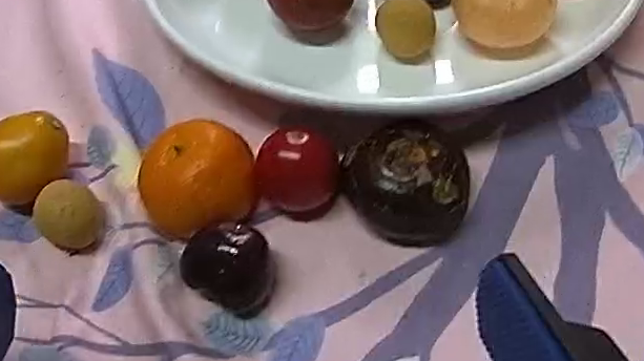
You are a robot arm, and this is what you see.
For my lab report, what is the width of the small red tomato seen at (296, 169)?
1.2 inches
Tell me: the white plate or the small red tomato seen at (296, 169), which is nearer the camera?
I'd say the small red tomato.
